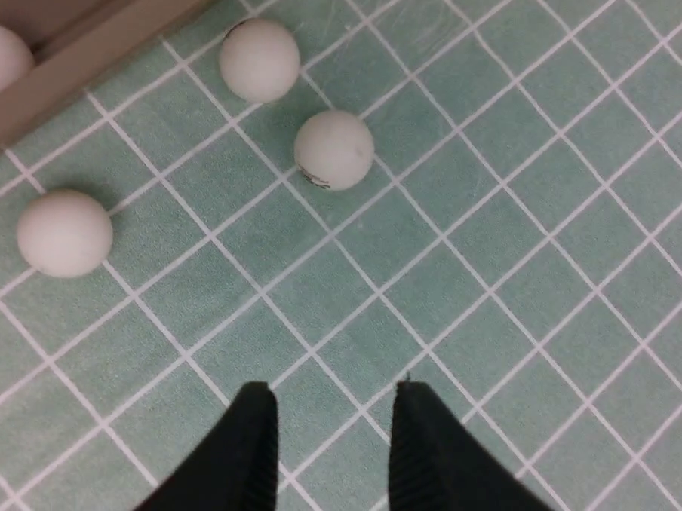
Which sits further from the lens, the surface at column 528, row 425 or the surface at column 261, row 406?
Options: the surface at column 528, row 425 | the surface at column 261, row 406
the surface at column 528, row 425
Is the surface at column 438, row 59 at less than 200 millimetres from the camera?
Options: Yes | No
No
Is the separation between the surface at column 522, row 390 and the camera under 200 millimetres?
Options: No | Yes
No
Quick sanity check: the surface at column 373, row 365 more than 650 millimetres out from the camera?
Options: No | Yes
No
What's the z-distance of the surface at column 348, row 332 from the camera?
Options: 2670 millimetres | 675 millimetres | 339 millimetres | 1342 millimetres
339 millimetres
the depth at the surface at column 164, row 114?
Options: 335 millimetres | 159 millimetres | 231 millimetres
335 millimetres
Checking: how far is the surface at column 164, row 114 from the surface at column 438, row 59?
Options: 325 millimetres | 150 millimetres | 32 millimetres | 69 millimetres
150 millimetres
